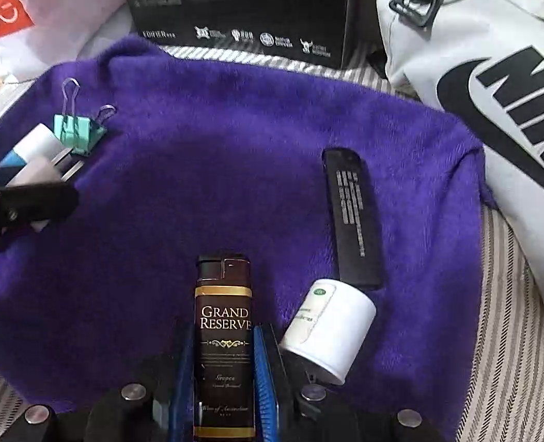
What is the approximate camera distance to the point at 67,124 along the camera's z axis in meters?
0.185

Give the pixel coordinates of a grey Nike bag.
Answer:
(527, 106)

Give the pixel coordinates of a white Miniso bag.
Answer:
[10, 3]

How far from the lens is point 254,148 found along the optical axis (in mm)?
185

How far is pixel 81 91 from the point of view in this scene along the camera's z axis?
20.8cm

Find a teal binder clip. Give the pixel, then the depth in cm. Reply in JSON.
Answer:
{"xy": [77, 132], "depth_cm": 18.3}

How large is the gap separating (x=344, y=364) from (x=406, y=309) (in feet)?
0.168

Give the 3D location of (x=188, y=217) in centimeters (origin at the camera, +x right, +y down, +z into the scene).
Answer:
(-4.3, -0.2, 16.1)

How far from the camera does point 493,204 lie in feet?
0.545

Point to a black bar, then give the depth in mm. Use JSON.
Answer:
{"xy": [354, 215], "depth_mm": 149}

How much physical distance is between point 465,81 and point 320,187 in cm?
11.0

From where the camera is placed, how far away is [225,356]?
108 mm

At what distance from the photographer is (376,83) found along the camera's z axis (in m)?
0.238

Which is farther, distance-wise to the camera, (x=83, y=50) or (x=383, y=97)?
(x=83, y=50)

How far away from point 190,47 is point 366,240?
25.4 centimetres

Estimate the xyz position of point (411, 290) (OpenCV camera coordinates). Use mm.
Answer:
(67, 31, 137)

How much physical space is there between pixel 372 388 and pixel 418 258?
2.54 inches

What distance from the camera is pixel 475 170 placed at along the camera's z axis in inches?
5.50

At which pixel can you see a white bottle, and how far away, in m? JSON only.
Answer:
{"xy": [328, 329], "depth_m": 0.105}

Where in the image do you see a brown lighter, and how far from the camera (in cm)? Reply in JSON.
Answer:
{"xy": [223, 349], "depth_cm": 10.9}

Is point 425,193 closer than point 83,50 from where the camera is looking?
Yes

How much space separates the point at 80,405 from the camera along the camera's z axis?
10.5cm

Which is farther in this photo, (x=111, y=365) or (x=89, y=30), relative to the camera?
(x=89, y=30)
